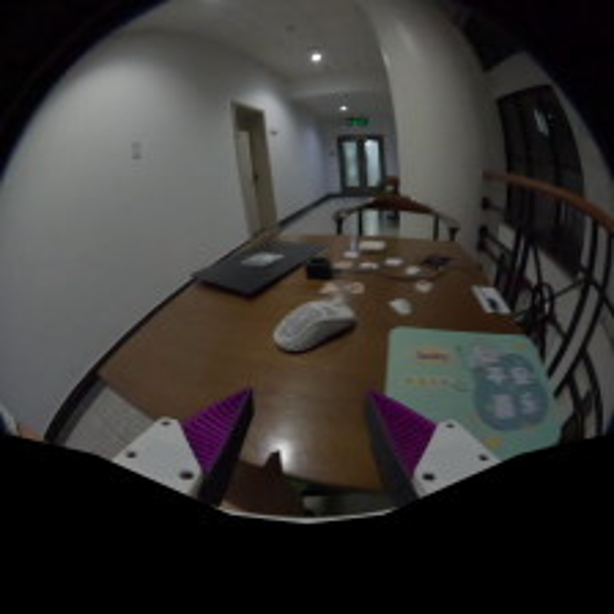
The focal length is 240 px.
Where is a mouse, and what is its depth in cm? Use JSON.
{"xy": [313, 322], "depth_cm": 32.0}
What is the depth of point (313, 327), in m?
0.319
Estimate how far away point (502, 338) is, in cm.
27.6
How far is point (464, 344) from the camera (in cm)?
28.4
